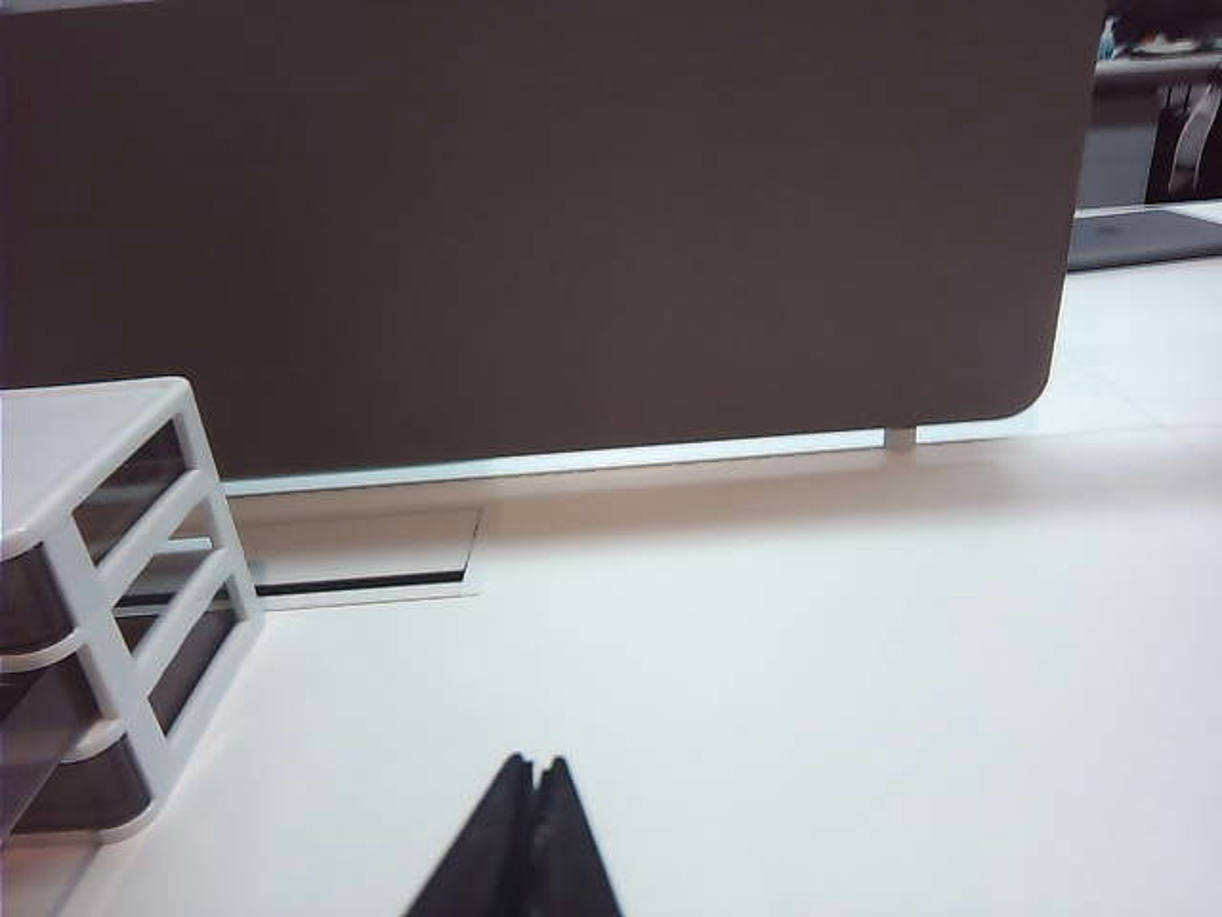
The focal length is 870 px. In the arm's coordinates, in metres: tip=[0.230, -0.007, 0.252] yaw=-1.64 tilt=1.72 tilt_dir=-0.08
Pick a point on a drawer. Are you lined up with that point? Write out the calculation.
Drawer: at (105, 595)
Where the gripper would land, going straight down: below the picture
Error right in the picture ≈ -0.226 m
Error up in the picture ≈ 0.242 m
Picture right, in the arm's axes = (cos(yaw), sin(yaw)) = (cos(-1.64), sin(-1.64)) = (-0.069, -0.998)
Picture up, in the arm's axes = (-sin(yaw), cos(yaw)) = (0.998, -0.069)
Move = error right × picture right + error up × picture up = -0.226 × (-0.069, -0.998) + 0.242 × (0.998, -0.069) = (0.257, 0.209) m
Target = tip + move = (0.230, -0.007) + (0.257, 0.209) = (0.487, 0.202) m
Distance to move = √(0.257² + 0.209²) = 0.331 m
Lined up (within 0.02 m)? 0.331 ≥ 0.02, so no
